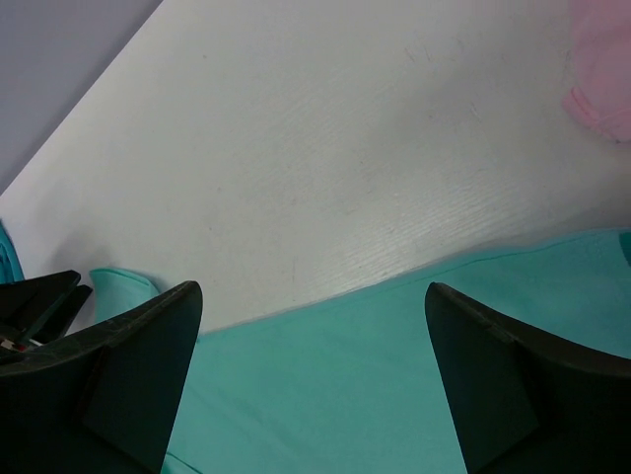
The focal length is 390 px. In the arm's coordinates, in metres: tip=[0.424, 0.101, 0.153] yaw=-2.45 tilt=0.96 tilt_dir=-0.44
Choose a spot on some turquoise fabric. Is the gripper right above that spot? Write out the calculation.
Turquoise fabric: pixel (327, 387)
Spot straight below the gripper: (416, 257)
Offset right in the picture ≈ -0.069 m
Offset up in the picture ≈ -0.108 m
Picture right, in the arm's axes = (cos(yaw), sin(yaw)) = (cos(-2.45), sin(-2.45)) = (-0.770, -0.638)
Picture up, in the arm's axes = (-sin(yaw), cos(yaw)) = (0.638, -0.770)
Move = offset right × picture right + offset up × picture up = -0.069 × (-0.770, -0.638) + (-0.108) × (0.638, -0.770) = (-0.016, 0.127) m
New position = tip + move = (0.424, 0.101) + (-0.016, 0.127) = (0.408, 0.228) m
Distance to move = √((-0.016)² + 0.127²) = 0.128 m
Lined up (within 0.02 m)? 0.128 ≥ 0.02, so no
